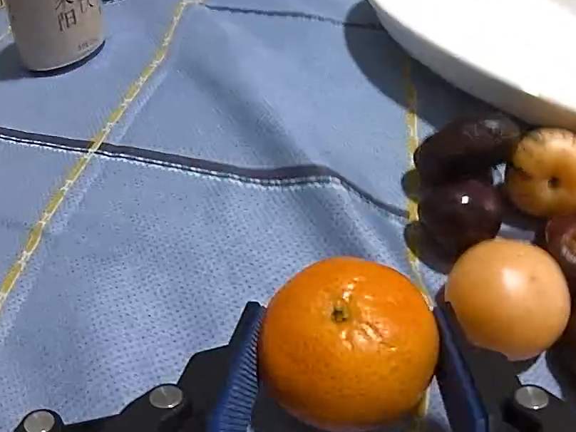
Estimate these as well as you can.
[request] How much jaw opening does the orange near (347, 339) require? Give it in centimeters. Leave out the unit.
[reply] 4.4
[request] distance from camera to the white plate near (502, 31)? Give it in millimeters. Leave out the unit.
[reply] 305
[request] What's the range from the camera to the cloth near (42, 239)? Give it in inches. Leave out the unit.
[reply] 5.7
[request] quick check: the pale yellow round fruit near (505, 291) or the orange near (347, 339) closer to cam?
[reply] orange
